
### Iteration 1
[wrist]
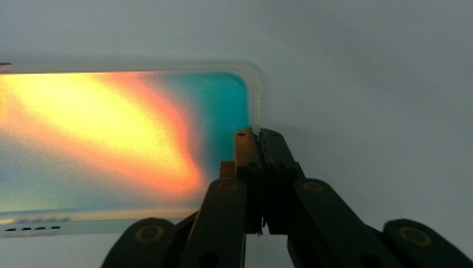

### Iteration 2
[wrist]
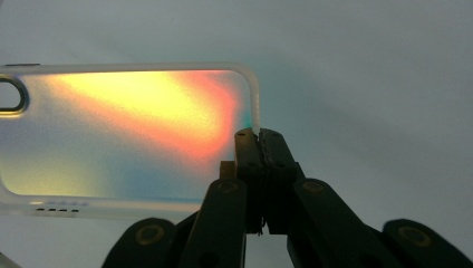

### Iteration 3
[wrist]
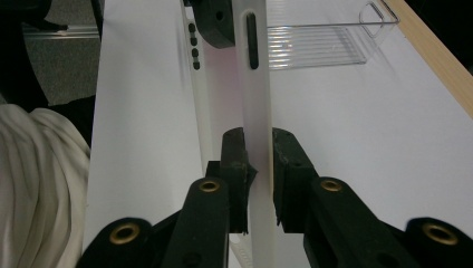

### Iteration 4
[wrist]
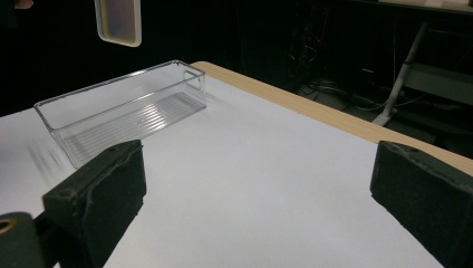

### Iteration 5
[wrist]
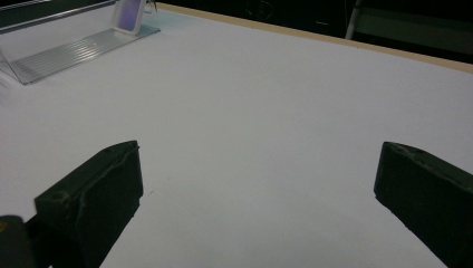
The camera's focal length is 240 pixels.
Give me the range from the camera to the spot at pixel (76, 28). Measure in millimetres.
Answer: 494mm
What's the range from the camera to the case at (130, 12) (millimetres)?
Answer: 449mm
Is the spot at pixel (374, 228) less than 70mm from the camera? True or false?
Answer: false
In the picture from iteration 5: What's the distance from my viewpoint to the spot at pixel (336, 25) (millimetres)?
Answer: 1754mm
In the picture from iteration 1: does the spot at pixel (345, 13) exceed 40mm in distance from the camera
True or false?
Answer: true
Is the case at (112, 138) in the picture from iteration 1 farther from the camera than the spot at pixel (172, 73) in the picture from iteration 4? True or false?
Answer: false
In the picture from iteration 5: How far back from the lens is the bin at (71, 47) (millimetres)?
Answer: 423mm
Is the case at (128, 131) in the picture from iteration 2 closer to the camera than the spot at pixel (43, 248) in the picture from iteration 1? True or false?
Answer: true
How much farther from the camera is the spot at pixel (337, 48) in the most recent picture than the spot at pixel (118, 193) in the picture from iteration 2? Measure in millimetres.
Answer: 294mm
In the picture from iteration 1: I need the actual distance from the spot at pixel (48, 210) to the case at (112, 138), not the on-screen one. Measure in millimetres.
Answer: 55mm
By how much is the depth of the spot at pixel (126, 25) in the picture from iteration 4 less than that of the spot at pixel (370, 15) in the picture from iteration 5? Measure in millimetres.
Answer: 1065mm
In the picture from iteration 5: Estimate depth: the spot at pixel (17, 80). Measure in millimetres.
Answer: 341mm
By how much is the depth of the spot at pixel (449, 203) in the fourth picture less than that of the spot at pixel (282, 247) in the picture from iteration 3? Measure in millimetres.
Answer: 172mm
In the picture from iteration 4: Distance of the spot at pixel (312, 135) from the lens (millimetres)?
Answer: 411mm
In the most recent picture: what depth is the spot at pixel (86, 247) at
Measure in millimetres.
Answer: 57mm
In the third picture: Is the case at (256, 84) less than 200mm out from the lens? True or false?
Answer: true
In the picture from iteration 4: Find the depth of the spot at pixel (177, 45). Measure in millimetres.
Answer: 1307mm
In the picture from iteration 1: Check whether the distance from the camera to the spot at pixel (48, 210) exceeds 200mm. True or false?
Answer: false
